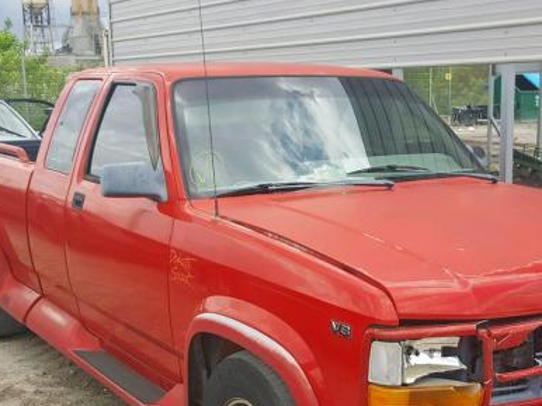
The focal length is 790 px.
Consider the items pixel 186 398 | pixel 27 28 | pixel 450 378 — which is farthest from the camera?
pixel 27 28

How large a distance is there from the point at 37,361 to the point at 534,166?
1109 centimetres

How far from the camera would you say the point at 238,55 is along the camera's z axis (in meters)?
12.2

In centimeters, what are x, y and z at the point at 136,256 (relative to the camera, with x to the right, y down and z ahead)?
(-58, 23, 347)

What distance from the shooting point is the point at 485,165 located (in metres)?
4.34

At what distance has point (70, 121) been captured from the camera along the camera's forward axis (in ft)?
15.0

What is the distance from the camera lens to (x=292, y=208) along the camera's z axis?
121 inches

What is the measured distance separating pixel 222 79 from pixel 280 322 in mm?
1537

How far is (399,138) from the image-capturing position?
390cm

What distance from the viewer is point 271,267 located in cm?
262

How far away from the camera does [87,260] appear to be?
13.0ft

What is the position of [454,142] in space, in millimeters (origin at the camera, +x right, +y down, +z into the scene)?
(985, -325, 4170)

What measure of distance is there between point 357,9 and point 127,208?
691cm

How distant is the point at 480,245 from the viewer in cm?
262

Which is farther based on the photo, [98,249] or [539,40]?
[539,40]

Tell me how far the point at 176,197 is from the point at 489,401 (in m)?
1.56

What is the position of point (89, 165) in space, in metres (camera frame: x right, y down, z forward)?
(-0.93, -0.19, 4.14)

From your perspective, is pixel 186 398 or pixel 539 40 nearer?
pixel 186 398

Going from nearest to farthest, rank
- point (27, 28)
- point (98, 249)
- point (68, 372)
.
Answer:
point (98, 249), point (68, 372), point (27, 28)

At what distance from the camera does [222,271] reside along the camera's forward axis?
9.39 ft

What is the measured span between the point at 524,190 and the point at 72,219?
229 cm

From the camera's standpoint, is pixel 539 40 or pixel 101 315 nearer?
pixel 101 315

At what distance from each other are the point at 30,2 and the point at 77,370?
241 feet
